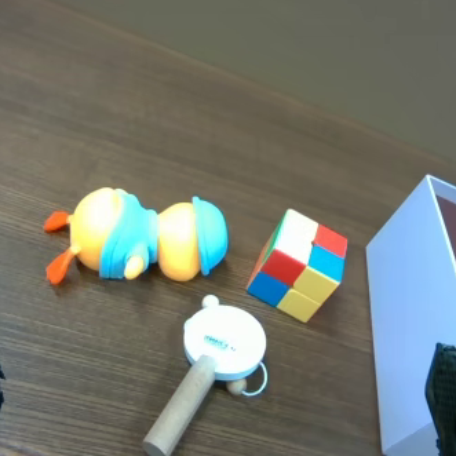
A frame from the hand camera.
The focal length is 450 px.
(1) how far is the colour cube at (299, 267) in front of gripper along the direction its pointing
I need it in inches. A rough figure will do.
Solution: 7 inches.
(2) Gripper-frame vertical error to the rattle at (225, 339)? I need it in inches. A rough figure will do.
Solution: Down: 5 inches.
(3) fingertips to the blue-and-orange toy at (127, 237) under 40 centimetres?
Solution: Yep.
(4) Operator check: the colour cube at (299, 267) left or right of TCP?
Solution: Right.
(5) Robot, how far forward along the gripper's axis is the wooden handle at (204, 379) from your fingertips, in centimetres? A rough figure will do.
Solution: 11 centimetres.
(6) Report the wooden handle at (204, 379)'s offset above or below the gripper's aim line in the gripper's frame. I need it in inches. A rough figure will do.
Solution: Down: 5 inches.
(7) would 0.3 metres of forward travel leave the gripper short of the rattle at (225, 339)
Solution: Nope.
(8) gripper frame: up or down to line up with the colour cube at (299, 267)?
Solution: Down.
